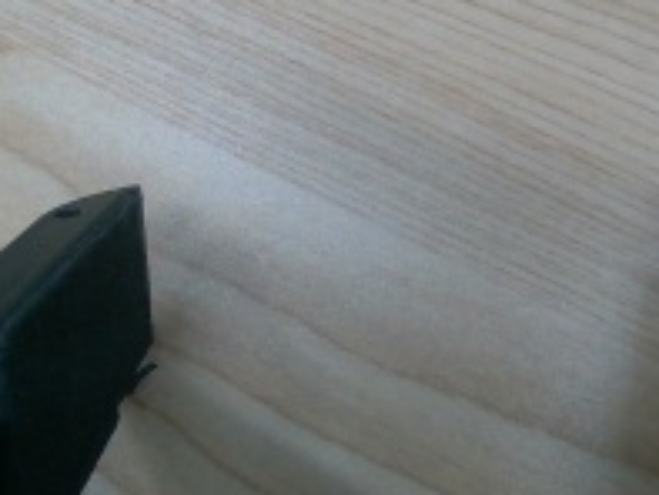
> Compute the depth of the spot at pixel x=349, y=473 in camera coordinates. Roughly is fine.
The range from the camera to the spot at pixel x=349, y=473 is 4 inches.
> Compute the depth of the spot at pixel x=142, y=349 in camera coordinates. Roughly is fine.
The range from the camera to the spot at pixel x=142, y=349 is 4 inches.
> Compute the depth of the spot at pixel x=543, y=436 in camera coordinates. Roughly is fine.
The range from the camera to the spot at pixel x=543, y=436 is 4 inches.
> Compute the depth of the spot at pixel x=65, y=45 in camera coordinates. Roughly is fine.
The range from the camera to the spot at pixel x=65, y=45 is 5 inches.
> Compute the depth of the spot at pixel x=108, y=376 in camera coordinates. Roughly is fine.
The range from the camera to the spot at pixel x=108, y=376 is 3 inches.
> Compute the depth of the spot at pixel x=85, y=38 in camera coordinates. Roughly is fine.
The range from the camera to the spot at pixel x=85, y=38 is 5 inches.
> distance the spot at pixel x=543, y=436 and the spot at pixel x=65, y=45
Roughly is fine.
As the crow flies, the spot at pixel x=543, y=436 to the spot at pixel x=65, y=45 is 4 inches.
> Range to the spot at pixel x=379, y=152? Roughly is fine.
Relative to the camera, the spot at pixel x=379, y=152 sits at a depth of 5 inches.
